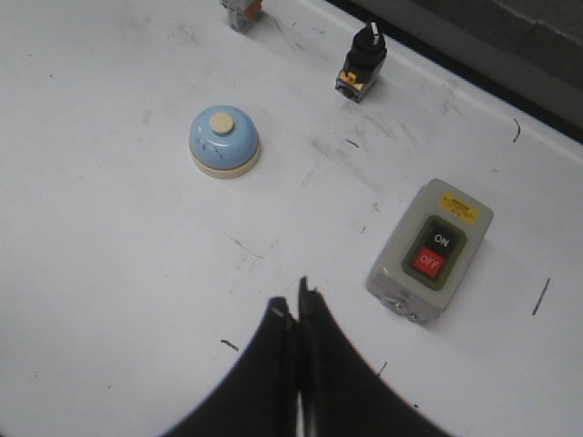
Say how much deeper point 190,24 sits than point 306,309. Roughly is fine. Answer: 35 centimeters
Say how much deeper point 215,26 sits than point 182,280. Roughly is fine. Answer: 10 centimeters
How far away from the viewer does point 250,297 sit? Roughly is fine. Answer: 36 centimeters
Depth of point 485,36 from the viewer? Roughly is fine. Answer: 40 centimeters
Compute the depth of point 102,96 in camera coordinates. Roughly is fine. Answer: 41 centimeters
